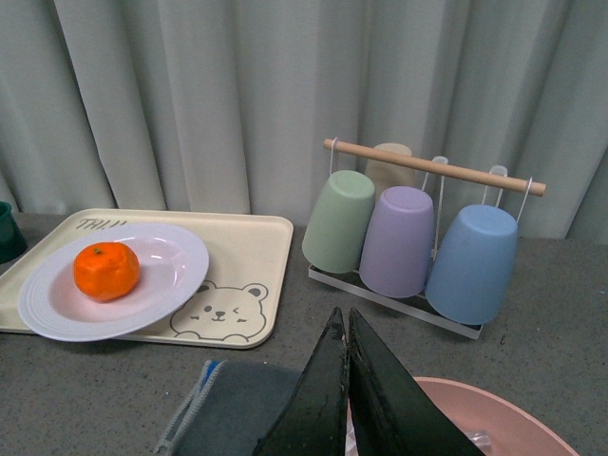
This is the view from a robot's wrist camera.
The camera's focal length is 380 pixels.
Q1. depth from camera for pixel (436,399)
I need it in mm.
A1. Maybe 278 mm.

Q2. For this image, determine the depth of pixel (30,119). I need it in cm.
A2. Somewhere near 56.6 cm.

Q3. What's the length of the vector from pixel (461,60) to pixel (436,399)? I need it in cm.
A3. Roughly 45.8 cm in a straight line.

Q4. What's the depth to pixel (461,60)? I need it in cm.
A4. I'd estimate 52.6 cm.

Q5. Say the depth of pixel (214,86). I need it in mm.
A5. Depth: 512 mm.

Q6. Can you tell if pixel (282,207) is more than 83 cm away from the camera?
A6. No.

